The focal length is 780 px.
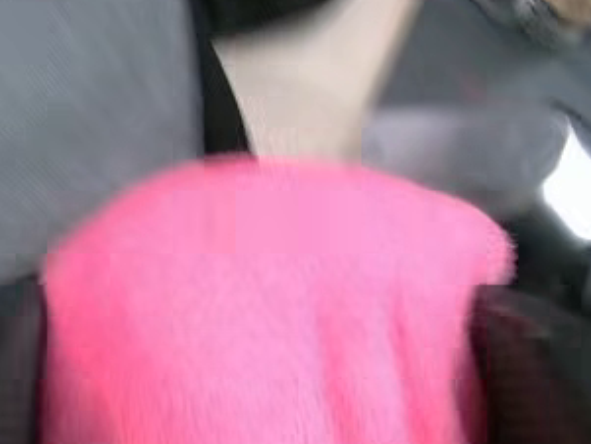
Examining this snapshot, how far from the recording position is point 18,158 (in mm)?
132

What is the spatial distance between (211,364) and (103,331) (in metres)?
0.01

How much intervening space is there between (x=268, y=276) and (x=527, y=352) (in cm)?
2.8

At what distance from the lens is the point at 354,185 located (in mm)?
98

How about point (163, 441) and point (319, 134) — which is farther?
point (319, 134)

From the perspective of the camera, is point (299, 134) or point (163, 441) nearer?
point (163, 441)

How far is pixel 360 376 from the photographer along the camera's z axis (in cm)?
8.2

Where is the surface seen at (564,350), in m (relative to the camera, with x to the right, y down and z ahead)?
(0.026, 0.013, 0.081)

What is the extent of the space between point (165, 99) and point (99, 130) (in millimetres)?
18

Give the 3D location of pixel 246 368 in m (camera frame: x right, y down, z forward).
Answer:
(-0.005, 0.015, 0.079)

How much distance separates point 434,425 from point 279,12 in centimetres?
12.3

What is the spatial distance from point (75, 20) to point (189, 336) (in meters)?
0.10

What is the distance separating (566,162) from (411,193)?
13.75 inches

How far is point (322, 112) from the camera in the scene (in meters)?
0.17

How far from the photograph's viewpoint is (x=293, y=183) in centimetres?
9.5

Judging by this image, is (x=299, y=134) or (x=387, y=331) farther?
(x=299, y=134)

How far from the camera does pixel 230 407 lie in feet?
0.25

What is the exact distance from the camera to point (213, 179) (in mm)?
95

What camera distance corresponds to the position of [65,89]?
14.3 centimetres

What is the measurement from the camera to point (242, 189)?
93 millimetres

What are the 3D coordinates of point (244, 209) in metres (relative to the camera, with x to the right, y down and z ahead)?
(-0.006, -0.001, 0.091)
